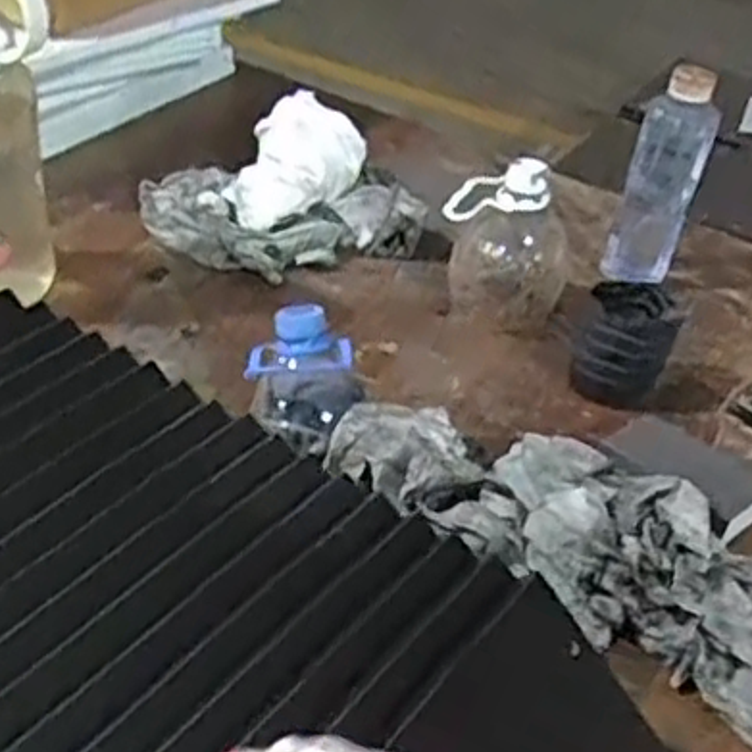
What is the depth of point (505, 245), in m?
0.848
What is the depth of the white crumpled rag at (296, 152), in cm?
97.8
